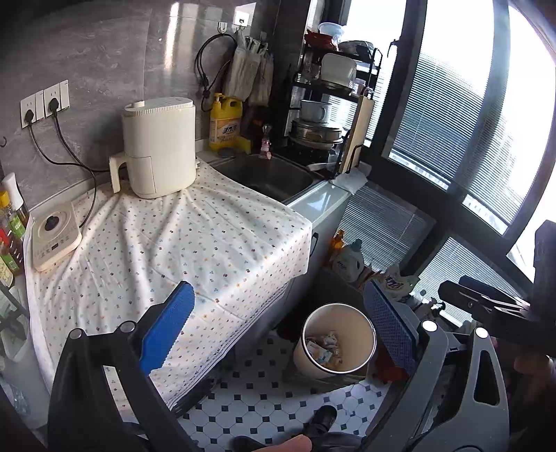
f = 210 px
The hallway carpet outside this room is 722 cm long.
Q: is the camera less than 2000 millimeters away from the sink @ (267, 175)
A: Yes
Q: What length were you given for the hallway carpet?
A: 722 cm
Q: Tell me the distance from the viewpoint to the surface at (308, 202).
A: 639 millimeters
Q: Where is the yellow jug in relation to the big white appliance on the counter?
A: The yellow jug is to the right of the big white appliance, near the wall.
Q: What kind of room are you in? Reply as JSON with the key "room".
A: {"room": "kitchen"}
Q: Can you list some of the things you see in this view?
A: I can see a white appliance, a yellow jug, a sink, a black rack with pots, a bin with trash in it, large windows and blue gripper pads.
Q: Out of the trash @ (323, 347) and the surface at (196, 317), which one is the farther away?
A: The trash @ (323, 347)
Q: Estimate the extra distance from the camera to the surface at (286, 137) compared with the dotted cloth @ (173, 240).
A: 480 millimeters
